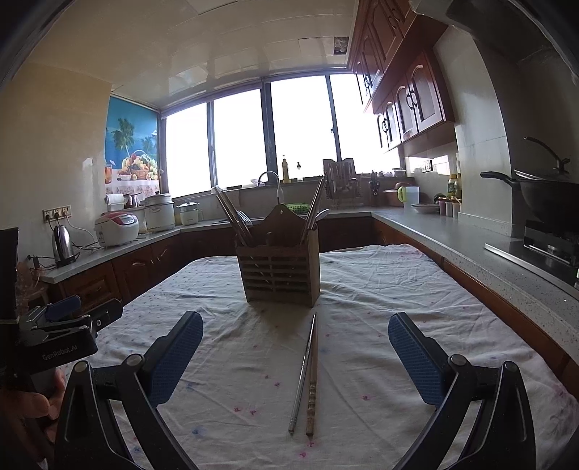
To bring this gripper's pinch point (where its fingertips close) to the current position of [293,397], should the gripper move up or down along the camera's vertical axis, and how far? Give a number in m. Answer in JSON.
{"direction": "down", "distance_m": 0.116}

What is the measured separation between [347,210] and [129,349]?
1.39 m

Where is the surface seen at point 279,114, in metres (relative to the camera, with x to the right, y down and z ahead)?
(-0.148, -1.323, 1.933)

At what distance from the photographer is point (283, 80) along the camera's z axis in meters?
1.82

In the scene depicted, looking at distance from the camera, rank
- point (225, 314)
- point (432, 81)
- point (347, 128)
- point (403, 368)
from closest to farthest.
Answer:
1. point (403, 368)
2. point (225, 314)
3. point (432, 81)
4. point (347, 128)

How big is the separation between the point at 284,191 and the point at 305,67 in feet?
4.44

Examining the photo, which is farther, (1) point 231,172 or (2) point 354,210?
(1) point 231,172

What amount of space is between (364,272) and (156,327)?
0.45 meters

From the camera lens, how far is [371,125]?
188.3 cm

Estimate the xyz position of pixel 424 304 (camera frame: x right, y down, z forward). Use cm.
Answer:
(21.9, 9.6, 32.0)

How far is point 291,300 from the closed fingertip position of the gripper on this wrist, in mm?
266

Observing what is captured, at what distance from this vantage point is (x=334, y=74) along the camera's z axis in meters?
1.78

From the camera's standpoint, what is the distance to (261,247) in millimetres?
379

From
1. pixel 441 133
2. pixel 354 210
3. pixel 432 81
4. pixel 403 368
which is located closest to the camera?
pixel 403 368

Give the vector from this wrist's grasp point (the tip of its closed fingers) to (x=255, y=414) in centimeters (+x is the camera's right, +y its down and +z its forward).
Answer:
(-3.8, 12.5, 3.8)

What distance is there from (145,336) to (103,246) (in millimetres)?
1206

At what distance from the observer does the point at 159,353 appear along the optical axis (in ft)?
0.22

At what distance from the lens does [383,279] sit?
44.6cm

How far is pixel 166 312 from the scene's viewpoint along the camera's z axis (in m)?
0.38

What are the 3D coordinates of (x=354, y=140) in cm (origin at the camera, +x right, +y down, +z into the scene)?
(58.5, -104.4, 194.4)

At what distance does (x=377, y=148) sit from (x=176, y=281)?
207.1cm

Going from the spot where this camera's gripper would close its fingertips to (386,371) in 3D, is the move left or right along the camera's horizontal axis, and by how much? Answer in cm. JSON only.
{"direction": "right", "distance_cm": 10.1}

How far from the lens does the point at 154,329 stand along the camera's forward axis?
1.044 ft

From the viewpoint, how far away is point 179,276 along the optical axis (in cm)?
59.4

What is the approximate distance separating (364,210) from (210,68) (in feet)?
6.23

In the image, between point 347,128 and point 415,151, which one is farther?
point 347,128

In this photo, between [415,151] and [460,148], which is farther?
[415,151]
